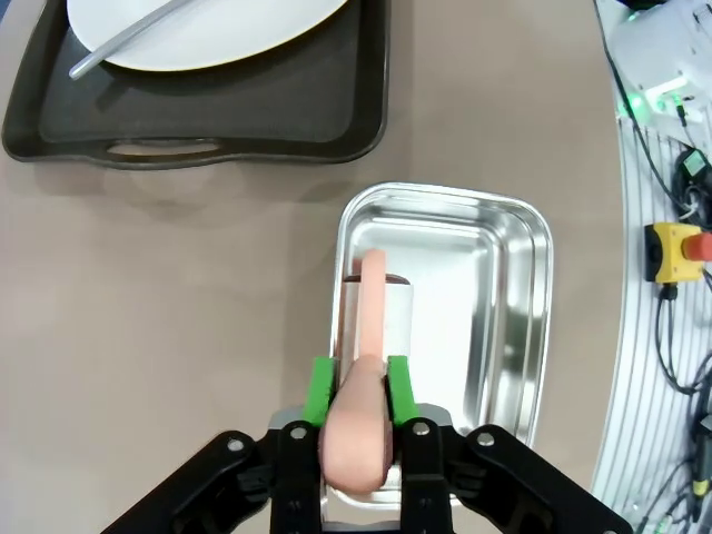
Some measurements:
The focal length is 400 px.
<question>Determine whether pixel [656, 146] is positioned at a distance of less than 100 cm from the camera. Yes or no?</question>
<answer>yes</answer>
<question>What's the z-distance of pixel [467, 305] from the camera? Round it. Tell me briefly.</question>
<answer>Pixel [467, 305] sits 27 cm from the camera.</answer>
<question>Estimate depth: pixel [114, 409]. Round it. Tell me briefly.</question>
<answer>From where the picture was taken, pixel [114, 409] is about 24 cm away.</answer>
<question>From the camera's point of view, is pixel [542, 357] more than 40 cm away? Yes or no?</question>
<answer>no</answer>
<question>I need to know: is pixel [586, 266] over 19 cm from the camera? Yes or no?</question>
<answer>yes</answer>
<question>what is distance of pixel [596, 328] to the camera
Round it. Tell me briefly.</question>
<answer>Pixel [596, 328] sits 28 cm from the camera.</answer>
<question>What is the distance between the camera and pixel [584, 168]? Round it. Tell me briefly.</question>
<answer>From the lens, pixel [584, 168] is about 28 cm away.</answer>
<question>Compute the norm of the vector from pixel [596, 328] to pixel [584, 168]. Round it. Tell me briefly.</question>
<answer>distance from pixel [596, 328] to pixel [584, 168] is roughly 13 cm</answer>
